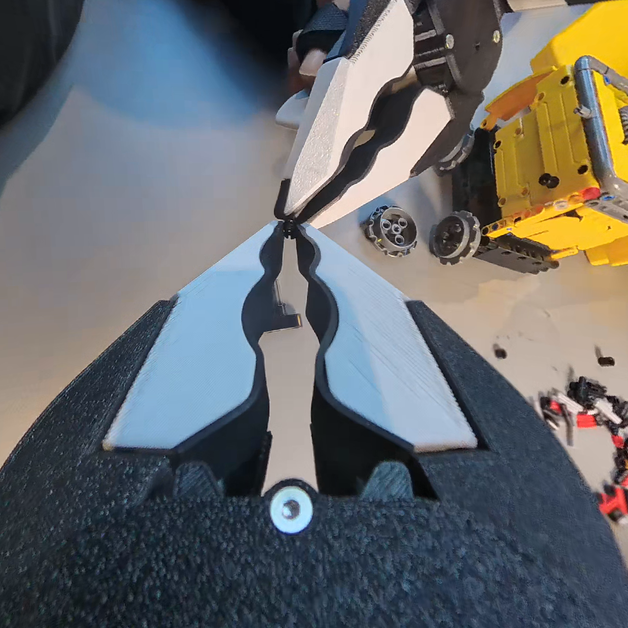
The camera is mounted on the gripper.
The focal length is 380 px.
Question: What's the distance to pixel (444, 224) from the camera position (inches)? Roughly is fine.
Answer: 11 inches from the camera.

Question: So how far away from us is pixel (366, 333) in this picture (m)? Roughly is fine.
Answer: The camera is 0.09 meters from pixel (366, 333).

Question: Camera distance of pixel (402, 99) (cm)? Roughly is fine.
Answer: About 17 centimeters from the camera.

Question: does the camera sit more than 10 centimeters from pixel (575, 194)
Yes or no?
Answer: Yes

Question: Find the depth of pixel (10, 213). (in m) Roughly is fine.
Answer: It's about 0.19 meters away.

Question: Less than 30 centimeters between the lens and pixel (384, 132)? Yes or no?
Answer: Yes

